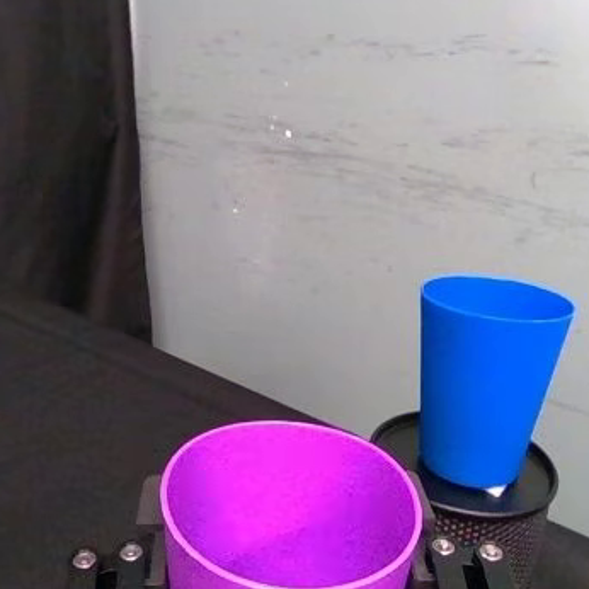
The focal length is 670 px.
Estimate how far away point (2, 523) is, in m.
0.399
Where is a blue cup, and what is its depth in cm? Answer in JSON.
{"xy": [492, 331], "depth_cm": 26.1}
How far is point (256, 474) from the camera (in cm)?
15.7
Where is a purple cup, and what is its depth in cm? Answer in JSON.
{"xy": [291, 518], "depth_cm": 16.0}
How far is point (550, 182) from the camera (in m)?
0.628
